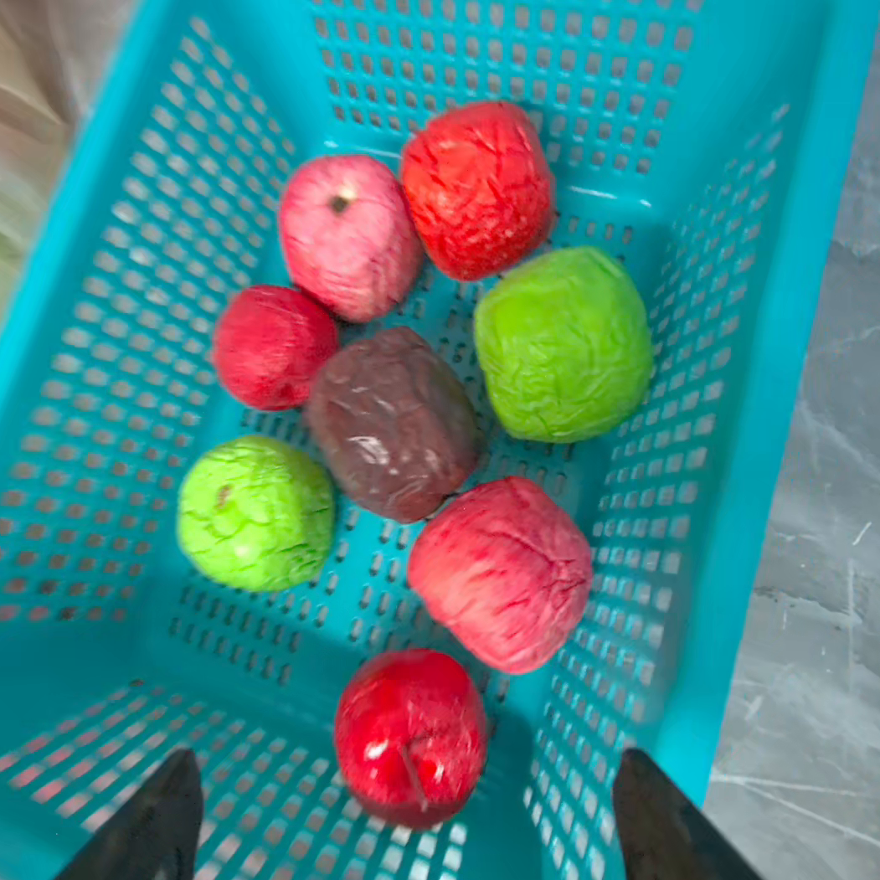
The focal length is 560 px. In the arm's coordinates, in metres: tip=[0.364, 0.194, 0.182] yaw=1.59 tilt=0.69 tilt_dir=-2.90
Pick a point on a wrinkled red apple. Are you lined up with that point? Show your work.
Wrinkled red apple: pixel (409, 721)
Going straight down, the gripper lands at: (471, 675)
Error right in the image: about -0.021 m
Error up in the image: about -0.014 m
Image right, in the arm's axes = (cos(yaw), sin(yaw)) = (cos(1.59), sin(1.59)) = (-0.019, 1.000)
Image up, in the arm's axes = (-sin(yaw), cos(yaw)) = (-1.000, -0.019)
Move = error right * image right + error up * image up = -0.021 * (-0.019, 1.000) + (-0.014) * (-1.000, -0.019) = (0.014, -0.021) m
New position = tip + move = (0.364, 0.194) + (0.014, -0.021) = (0.378, 0.173) m
Distance to move = sqrt(0.014^2 + (-0.021)^2) = 0.025 m
Lined up (within 0.02 m)? 0.025 >= 0.02, so no
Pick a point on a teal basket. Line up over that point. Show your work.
Teal basket: pixel (63, 658)
Going straight down, the gripper lands at: (471, 675)
Error right in the image: about -0.179 m
Error up in the image: about 0.001 m
Image right, in the arm's axes = (cos(yaw), sin(yaw)) = (cos(1.59), sin(1.59)) = (-0.019, 1.000)
Image up, in the arm's axes = (-sin(yaw), cos(yaw)) = (-1.000, -0.019)
Move = error right * image right + error up * image up = -0.179 * (-0.019, 1.000) + 0.001 * (-1.000, -0.019) = (0.002, -0.179) m
New position = tip + move = (0.364, 0.194) + (0.002, -0.179) = (0.366, 0.015) m
Distance to move = sqrt(0.002^2 + (-0.179)^2) = 0.179 m
Lined up to begin with (within 0.02 m)? 0.179 >= 0.02, so no
